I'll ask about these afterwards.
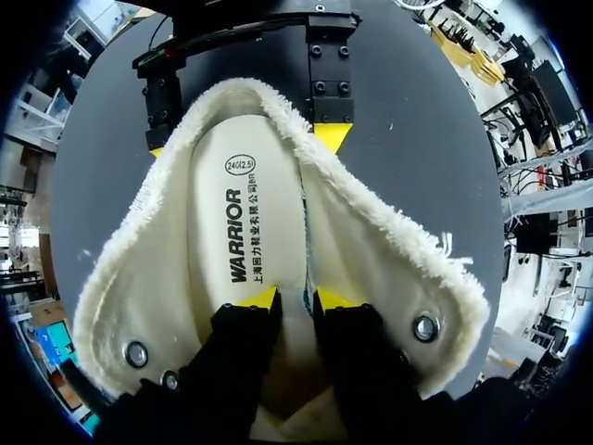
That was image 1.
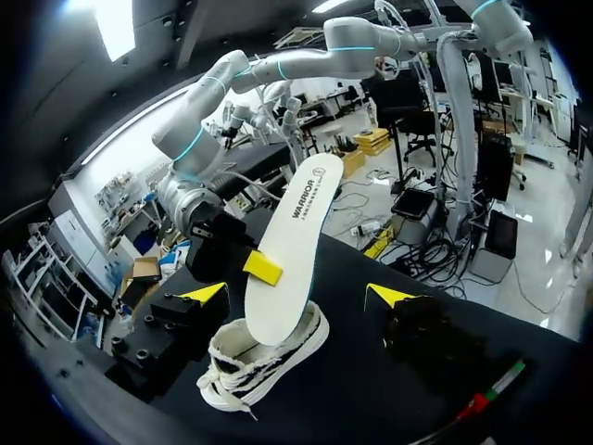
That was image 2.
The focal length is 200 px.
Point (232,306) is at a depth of 39 centimetres.
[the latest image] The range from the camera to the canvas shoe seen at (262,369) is 20 centimetres.
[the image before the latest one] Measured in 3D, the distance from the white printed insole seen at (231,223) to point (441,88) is 24 centimetres.
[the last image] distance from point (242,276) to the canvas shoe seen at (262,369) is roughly 28 centimetres
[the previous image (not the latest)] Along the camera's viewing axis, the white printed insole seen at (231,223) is 10 centimetres out.
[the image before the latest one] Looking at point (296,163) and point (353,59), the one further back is point (353,59).
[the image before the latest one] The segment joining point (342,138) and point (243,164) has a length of 5 centimetres.
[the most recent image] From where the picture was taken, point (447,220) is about 94 centimetres away.
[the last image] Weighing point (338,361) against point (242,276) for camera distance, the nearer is point (338,361).
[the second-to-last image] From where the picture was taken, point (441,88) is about 13 centimetres away.
